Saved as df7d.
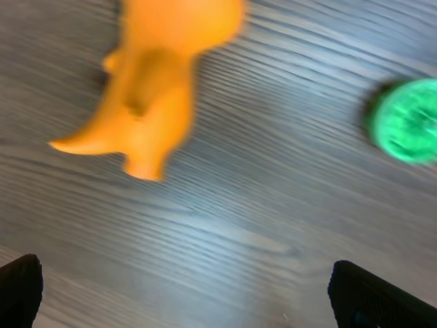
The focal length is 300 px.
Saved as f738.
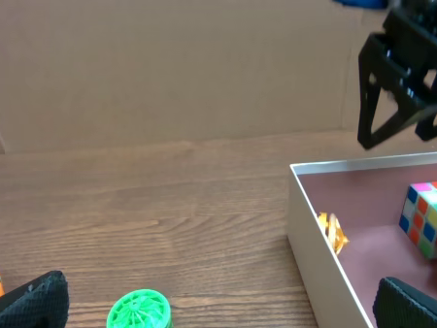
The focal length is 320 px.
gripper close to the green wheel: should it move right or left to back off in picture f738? right
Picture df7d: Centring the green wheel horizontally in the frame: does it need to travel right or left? left
